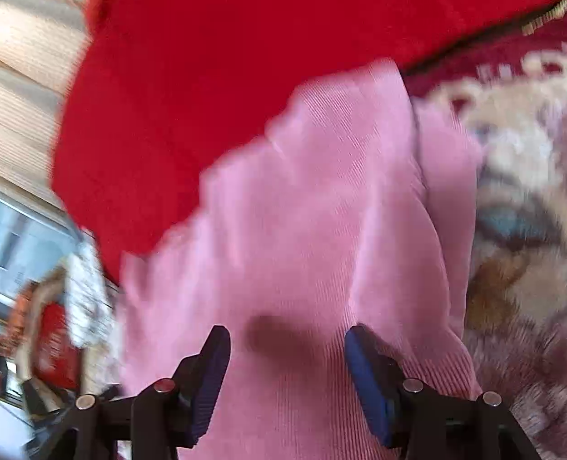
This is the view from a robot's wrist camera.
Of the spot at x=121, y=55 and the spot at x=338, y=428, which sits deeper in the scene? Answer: the spot at x=121, y=55
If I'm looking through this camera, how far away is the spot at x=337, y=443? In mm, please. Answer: about 89 mm
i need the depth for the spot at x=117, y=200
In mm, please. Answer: about 575 mm
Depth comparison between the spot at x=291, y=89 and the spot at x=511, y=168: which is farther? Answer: the spot at x=291, y=89
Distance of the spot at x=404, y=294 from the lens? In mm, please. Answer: about 105 mm
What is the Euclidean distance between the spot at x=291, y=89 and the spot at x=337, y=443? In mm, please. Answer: about 345 mm
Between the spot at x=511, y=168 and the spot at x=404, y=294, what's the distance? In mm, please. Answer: about 104 mm
